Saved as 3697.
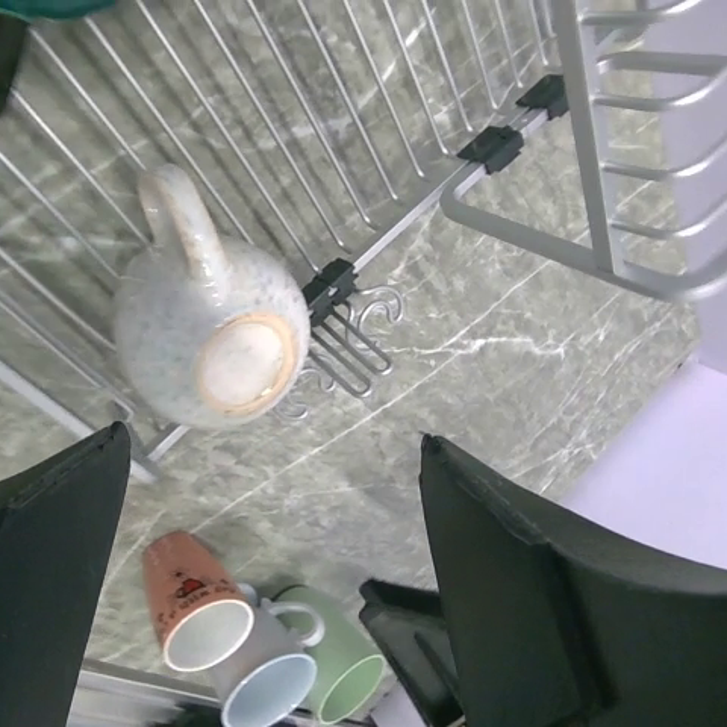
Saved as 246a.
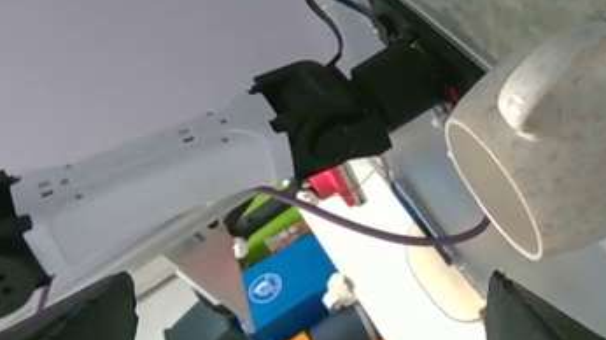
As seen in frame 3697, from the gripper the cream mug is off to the left.
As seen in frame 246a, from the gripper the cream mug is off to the right.
